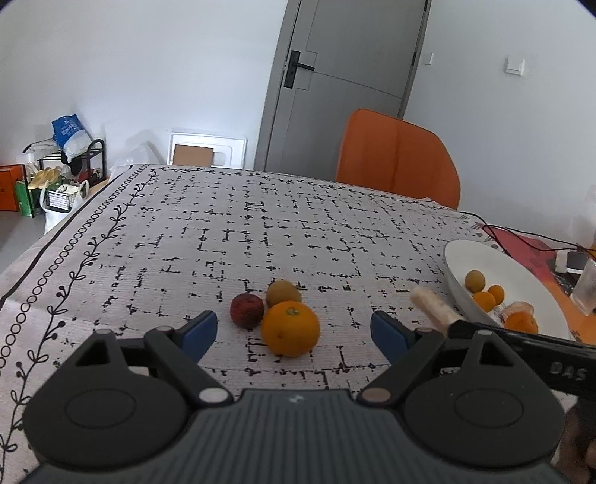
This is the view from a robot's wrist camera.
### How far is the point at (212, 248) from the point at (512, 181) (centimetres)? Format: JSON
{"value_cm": 112.4}

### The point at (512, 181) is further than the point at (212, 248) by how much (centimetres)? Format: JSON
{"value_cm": 56.7}

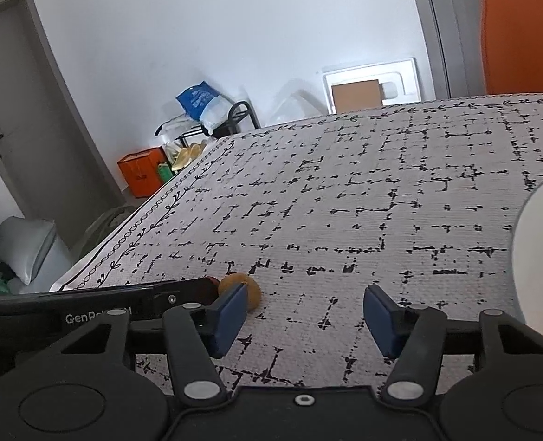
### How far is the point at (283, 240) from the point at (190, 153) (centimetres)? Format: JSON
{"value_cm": 197.1}

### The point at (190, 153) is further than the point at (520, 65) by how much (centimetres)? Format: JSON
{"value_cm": 167.6}

